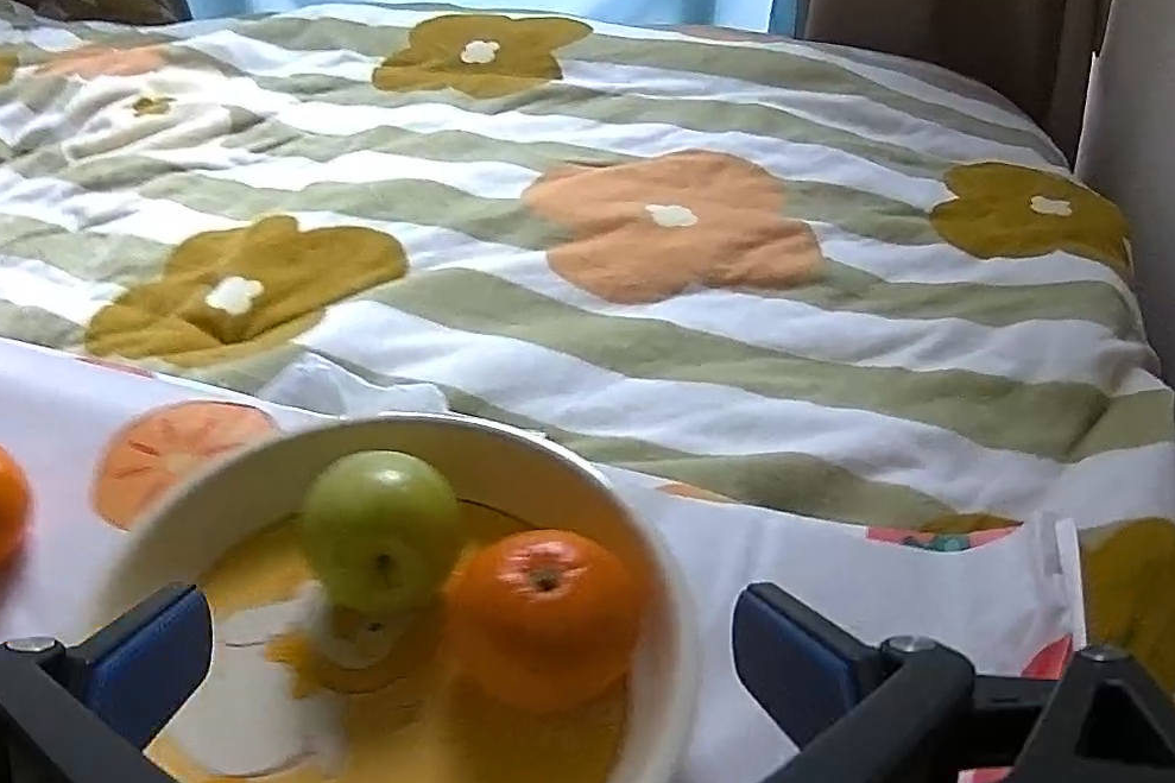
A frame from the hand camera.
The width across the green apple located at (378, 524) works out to 5.3 cm.
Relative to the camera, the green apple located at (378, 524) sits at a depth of 27.5 cm.
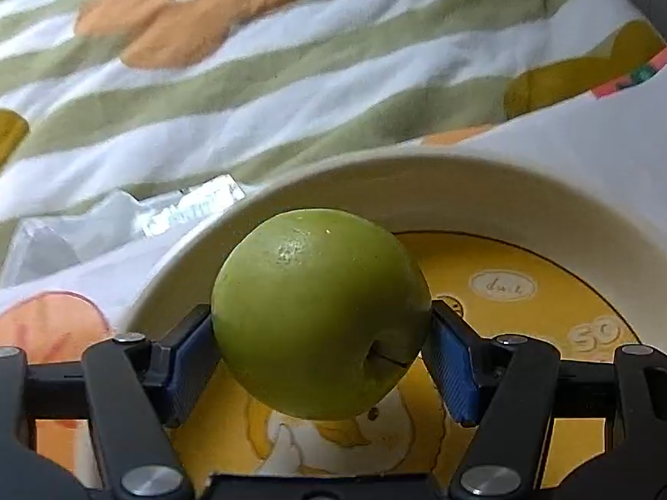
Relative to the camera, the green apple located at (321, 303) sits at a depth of 11.8 cm.
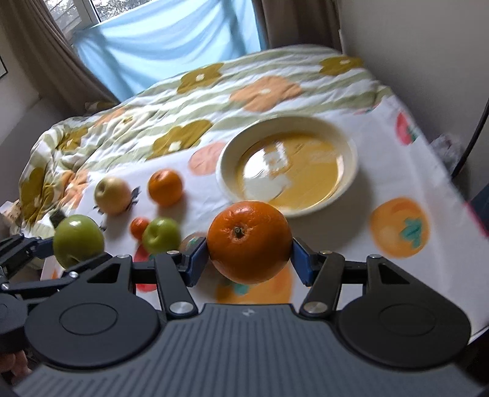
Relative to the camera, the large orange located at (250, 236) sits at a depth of 12.0 cm.
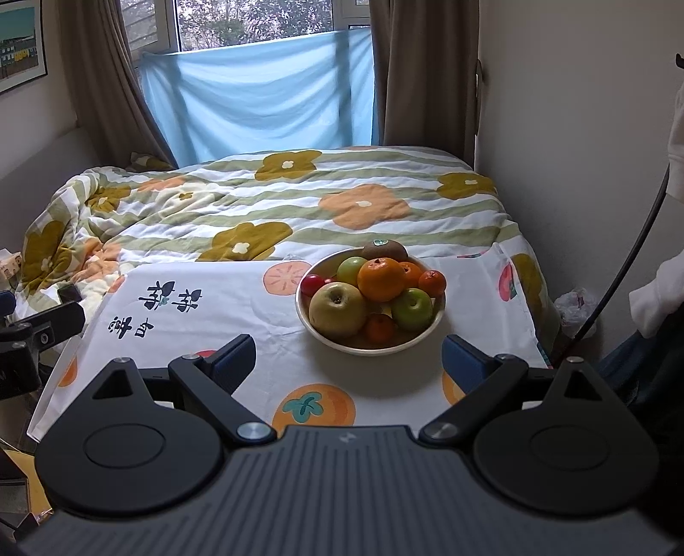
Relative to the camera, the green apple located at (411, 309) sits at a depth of 37.5 cm.
